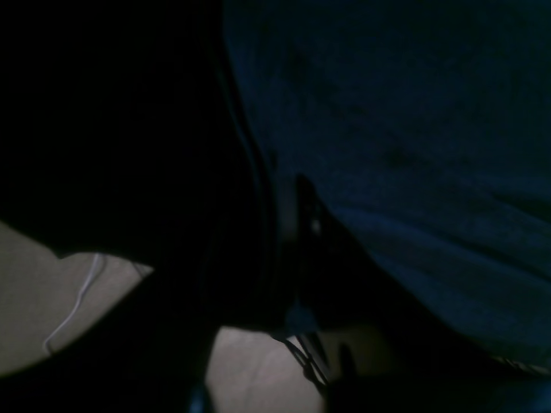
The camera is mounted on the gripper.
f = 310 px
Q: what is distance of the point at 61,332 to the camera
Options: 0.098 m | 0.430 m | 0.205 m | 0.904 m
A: 0.904 m
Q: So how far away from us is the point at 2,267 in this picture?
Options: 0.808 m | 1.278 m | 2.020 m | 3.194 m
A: 0.808 m
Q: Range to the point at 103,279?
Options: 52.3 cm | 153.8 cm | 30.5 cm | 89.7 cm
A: 89.7 cm
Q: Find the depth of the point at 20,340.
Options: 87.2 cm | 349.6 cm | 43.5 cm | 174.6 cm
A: 87.2 cm
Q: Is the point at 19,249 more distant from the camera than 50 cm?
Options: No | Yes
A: Yes
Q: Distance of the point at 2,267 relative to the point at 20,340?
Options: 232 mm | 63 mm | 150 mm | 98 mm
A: 232 mm
